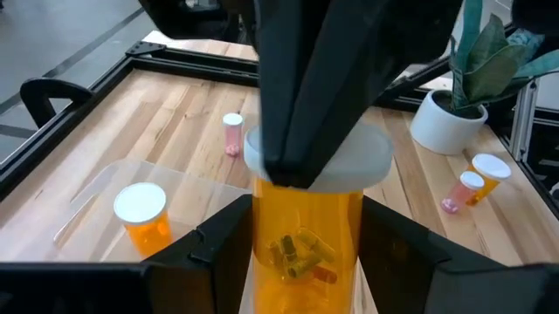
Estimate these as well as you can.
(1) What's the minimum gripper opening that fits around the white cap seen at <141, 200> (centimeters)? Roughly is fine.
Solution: 5 centimeters
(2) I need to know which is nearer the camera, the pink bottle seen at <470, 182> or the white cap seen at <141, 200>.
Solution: the white cap
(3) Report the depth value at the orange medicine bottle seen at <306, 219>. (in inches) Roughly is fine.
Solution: 3 inches
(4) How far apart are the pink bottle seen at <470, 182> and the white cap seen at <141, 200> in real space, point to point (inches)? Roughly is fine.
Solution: 15 inches
